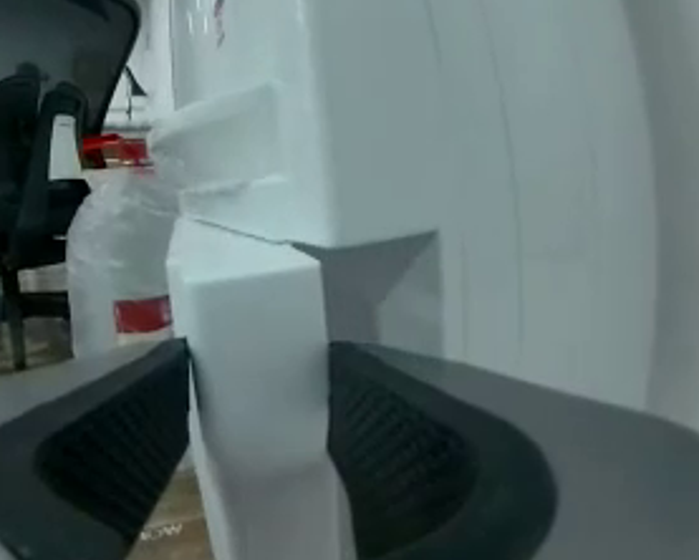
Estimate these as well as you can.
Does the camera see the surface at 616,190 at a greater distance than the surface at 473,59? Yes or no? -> yes
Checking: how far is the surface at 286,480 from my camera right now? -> roughly 0.128 m
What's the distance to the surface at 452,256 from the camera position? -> roughly 0.135 m
